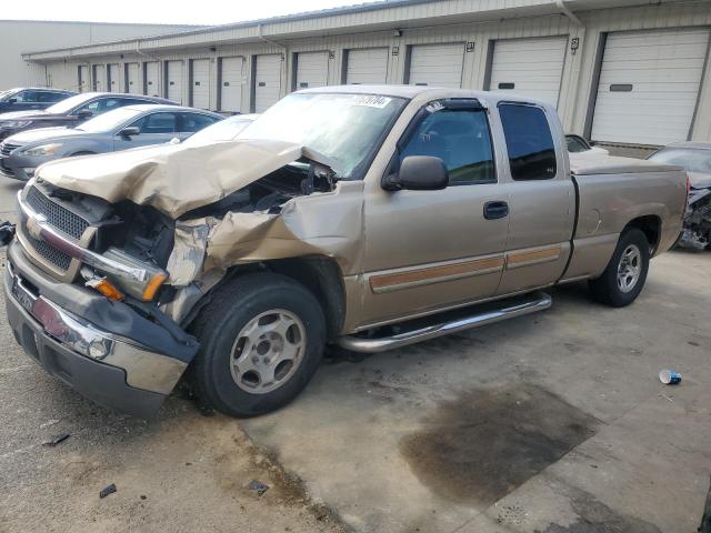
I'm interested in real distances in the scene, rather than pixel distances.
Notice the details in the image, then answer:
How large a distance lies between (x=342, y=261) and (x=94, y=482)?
66.4 inches

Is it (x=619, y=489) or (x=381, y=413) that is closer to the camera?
(x=619, y=489)

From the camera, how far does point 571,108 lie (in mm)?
13508

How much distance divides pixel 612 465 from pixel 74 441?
286 centimetres

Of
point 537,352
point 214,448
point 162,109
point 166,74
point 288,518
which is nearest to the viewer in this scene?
point 288,518

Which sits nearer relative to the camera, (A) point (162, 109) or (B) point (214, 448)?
(B) point (214, 448)

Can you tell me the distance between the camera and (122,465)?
9.68 ft

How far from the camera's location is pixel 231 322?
122 inches

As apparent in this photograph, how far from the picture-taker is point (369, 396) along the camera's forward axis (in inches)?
150

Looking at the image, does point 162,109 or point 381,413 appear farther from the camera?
point 162,109

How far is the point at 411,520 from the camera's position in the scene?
2.70 m

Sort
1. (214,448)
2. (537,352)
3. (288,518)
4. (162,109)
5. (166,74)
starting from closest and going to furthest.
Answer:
(288,518) < (214,448) < (537,352) < (162,109) < (166,74)

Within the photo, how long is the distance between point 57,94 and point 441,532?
19.8 meters

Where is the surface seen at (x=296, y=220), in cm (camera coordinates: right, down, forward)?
(-32, -25, 321)

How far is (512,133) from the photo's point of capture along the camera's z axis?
4.45 metres

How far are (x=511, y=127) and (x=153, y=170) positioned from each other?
2.67 metres

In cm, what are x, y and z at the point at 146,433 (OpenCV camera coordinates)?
(-114, 91, 324)

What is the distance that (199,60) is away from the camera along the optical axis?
26281mm

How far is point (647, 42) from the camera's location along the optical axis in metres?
12.2

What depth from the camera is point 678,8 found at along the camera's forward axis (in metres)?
11.5

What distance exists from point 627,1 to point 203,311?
1205 cm

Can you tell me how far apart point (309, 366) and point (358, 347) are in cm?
32

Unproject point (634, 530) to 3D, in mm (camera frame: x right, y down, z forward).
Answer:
(1281, 1209, 2732)
